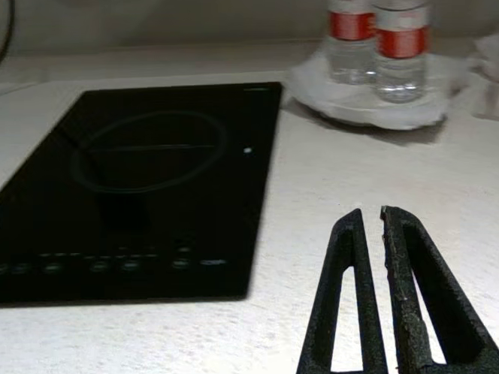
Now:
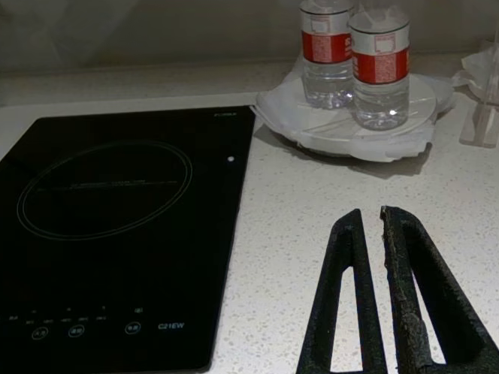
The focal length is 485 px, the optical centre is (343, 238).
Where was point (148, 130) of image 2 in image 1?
[184, 102]
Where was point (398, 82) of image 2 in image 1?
[418, 57]
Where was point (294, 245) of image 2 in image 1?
[320, 200]
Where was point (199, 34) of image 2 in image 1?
[232, 15]
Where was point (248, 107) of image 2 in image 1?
[276, 83]
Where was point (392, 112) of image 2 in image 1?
[411, 86]
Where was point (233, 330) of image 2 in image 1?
[267, 267]
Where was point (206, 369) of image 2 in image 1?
[244, 297]
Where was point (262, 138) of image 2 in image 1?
[290, 110]
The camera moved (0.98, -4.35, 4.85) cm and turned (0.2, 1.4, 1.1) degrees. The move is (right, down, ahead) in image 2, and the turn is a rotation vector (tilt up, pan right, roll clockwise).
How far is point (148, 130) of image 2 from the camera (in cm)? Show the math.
In image 1: (184, 102)
Lens distortion: small
With the camera's turn undone = (184, 102) rotated by (-0.2, -1.4, -1.1) degrees = (168, 106)
Shift in y = 106 - 130 = -24 px
Pixels from centre = 106 - 238 = -132 px
Depth = (focal length · move down - pixels from centre · move ahead) / shift = (485 · (-4.35) - (-132) · 4.85) / (-24) = (-2109.75 - (-640.2)) / (-24) = -1469.55 / (-24) = 61.2 cm
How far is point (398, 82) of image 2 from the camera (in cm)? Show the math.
In image 1: (418, 57)
Lens distortion: small
With the camera's turn undone = (418, 57) rotated by (-0.2, -1.4, -1.1) degrees = (402, 58)
Shift in y = 58 - 82 = -24 px
Pixels from centre = 58 - 238 = -180 px
Depth = (focal length · move down - pixels from centre · move ahead) / shift = (485 · (-4.35) - (-180) · 4.85) / (-24) = (-2109.75 - (-873)) / (-24) = -1236.75 / (-24) = 51.5 cm
